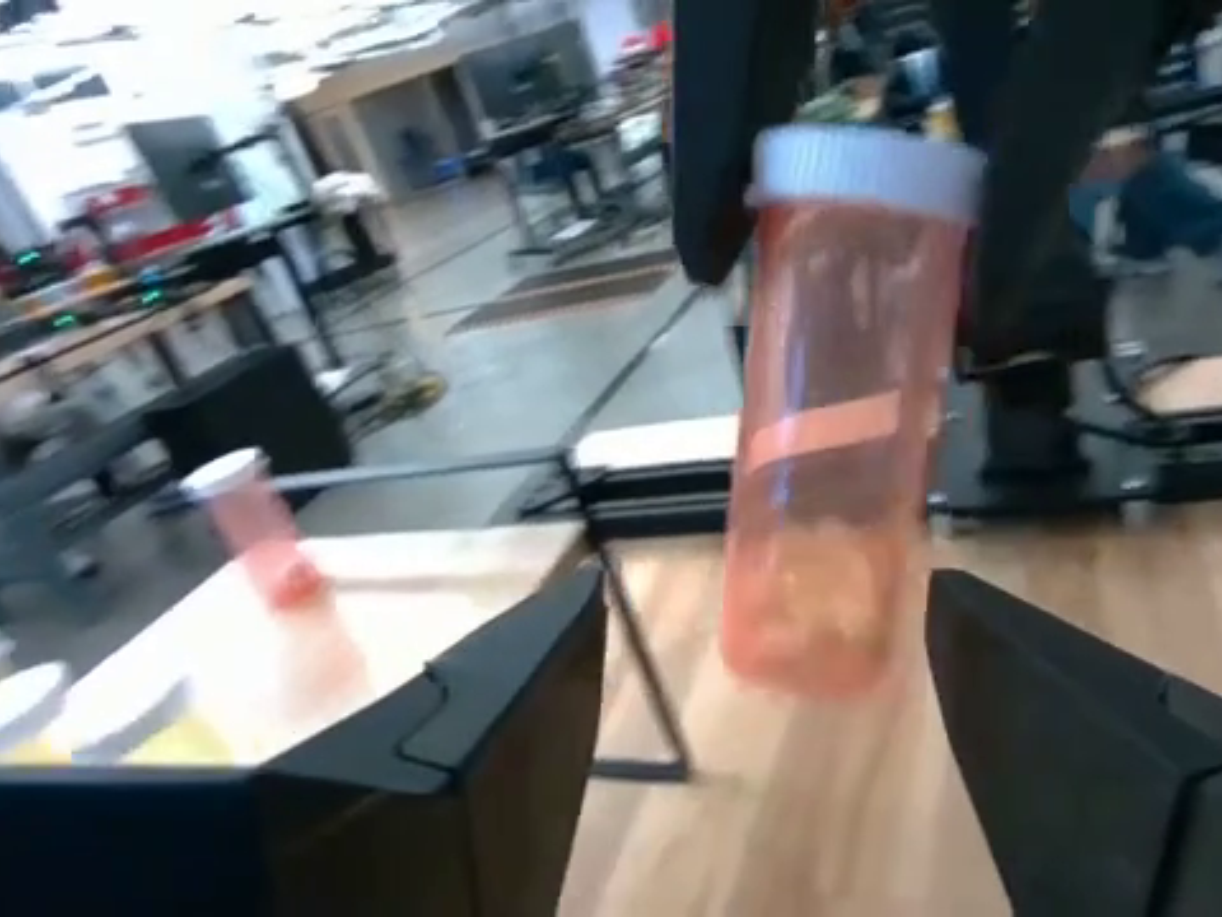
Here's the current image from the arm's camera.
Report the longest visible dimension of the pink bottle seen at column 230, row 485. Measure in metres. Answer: around 0.07 meters
